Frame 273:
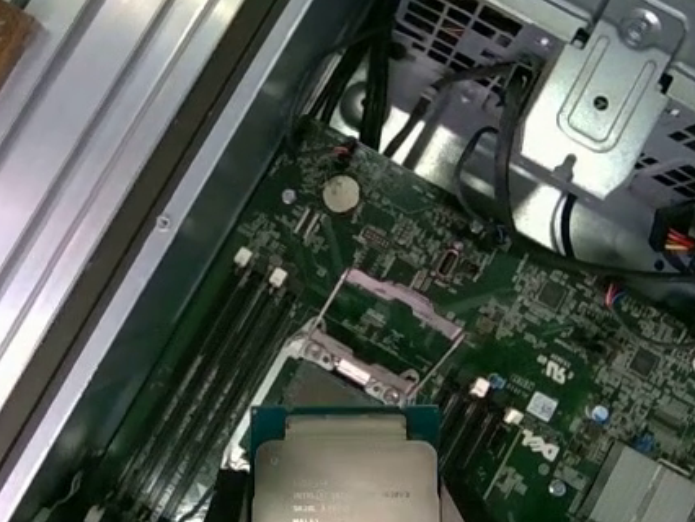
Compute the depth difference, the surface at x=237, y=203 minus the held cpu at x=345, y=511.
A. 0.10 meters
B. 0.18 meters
B
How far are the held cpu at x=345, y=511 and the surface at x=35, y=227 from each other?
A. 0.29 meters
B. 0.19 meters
A
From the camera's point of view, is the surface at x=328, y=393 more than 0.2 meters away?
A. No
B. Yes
B
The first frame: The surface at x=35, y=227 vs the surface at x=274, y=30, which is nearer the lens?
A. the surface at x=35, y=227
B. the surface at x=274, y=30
B
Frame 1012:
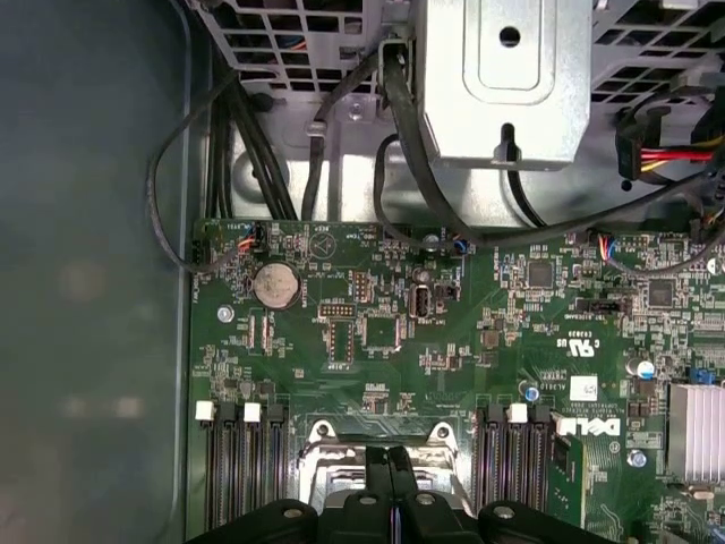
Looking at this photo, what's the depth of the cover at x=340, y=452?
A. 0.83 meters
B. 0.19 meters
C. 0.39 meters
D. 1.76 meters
B
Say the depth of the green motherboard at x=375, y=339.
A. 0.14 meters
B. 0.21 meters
B
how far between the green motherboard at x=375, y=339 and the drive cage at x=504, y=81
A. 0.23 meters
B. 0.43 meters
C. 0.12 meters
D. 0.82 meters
C
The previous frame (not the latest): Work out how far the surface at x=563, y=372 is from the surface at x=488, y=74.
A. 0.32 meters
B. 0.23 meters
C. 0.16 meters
C
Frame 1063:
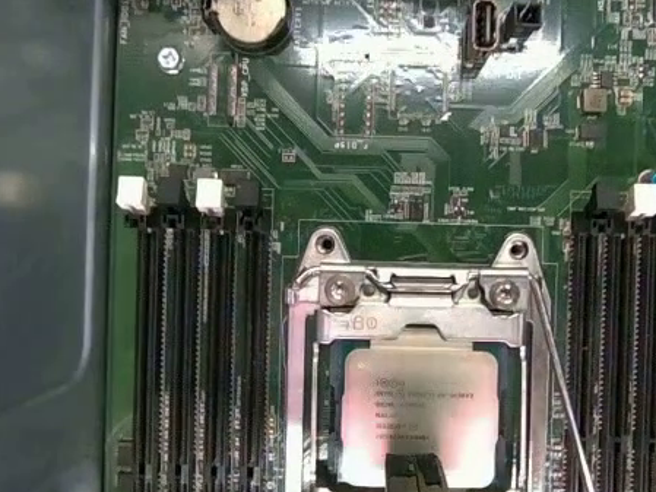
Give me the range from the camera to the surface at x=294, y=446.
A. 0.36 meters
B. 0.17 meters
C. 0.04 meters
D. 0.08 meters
B
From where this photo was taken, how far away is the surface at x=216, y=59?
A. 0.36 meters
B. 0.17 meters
B
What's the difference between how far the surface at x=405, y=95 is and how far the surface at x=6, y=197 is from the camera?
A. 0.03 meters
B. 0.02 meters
A
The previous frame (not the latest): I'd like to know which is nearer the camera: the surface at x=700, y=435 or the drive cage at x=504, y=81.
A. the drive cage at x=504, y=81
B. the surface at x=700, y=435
A
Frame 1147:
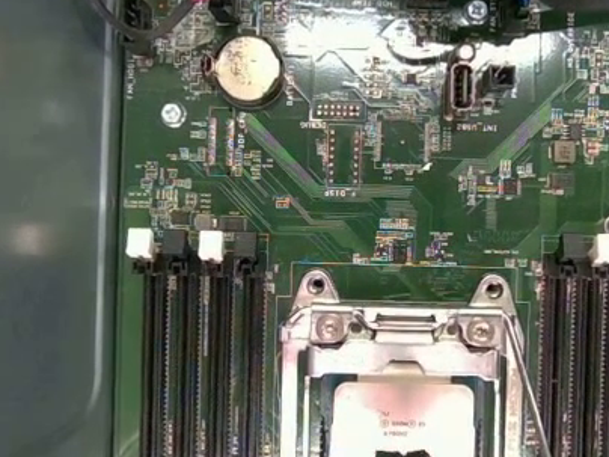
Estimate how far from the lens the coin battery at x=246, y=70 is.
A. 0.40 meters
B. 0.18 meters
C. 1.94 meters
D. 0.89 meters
B
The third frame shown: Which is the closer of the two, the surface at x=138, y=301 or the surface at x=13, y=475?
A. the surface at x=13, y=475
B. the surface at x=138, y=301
A
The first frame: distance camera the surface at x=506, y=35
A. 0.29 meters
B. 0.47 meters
A
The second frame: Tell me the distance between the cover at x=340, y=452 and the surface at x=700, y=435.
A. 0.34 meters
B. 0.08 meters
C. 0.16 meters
C
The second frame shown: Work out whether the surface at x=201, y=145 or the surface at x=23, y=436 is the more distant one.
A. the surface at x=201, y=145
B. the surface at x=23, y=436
A
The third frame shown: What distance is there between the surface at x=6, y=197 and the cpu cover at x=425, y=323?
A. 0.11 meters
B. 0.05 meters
A
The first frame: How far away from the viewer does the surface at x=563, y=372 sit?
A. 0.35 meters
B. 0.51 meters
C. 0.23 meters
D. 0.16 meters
A
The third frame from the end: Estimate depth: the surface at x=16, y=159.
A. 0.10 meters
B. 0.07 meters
A
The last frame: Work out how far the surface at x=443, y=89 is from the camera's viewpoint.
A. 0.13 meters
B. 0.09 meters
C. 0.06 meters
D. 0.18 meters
D
